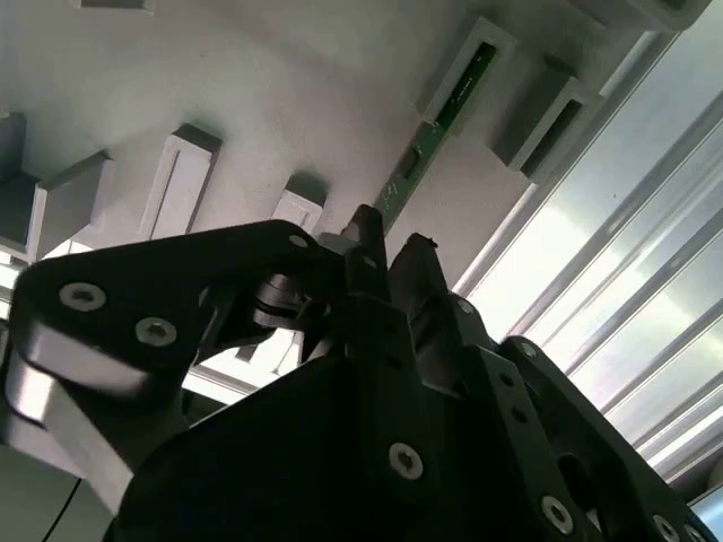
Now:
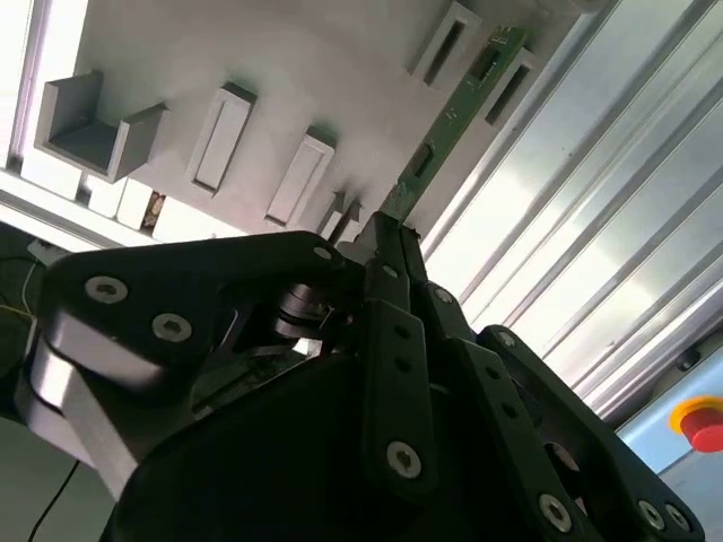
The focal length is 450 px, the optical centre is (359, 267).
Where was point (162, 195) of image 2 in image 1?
hidden
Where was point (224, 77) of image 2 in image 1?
[179, 116]
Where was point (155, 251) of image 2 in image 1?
on the gripper
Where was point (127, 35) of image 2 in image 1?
[50, 67]
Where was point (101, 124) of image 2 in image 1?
[27, 179]
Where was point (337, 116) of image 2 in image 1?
[325, 164]
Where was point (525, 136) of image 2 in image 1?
[567, 181]
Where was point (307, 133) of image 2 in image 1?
[287, 188]
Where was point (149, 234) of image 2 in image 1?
hidden
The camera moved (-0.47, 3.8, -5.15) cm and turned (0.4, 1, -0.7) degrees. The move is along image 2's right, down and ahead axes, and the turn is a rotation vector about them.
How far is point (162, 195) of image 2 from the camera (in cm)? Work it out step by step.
Same point in image 1: hidden, so can't triangulate
Depth ≈ 27.2 cm
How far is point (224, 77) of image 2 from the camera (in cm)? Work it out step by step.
Same point in image 1: (179, 116)
Lens distortion: small
Without the rotation = (179, 116) rotated by (-0.4, -1, 0.7) degrees = (172, 116)
Parallax in x = 172 − 224 = -52 px
Pixels from centre = 172 − 359 = -187 px
Depth = (focal length × move right − pixels from centre × move ahead) ÷ parallax = (450 × (-0.47) − (-187) × (-5.15)) ÷ (-52) = (-211.5 − 963.05) ÷ (-52) = -1174.55 ÷ (-52) = 22.6 cm
